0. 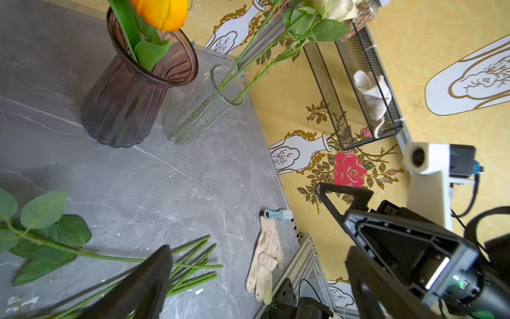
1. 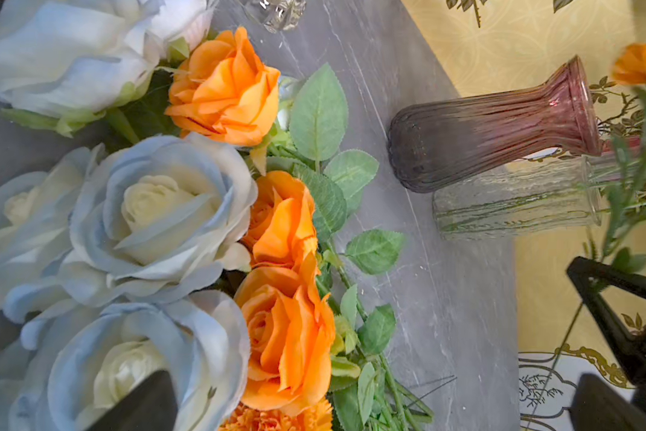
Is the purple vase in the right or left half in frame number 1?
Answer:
right
